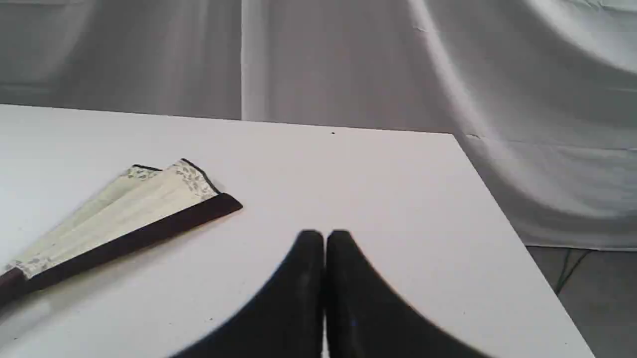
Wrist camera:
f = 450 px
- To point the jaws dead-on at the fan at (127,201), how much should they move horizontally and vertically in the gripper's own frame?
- 19.7 cm left, 13.6 cm down
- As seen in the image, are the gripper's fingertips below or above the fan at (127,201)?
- below
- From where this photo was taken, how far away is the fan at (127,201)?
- around 46.8 cm
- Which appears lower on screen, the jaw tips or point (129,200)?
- the jaw tips
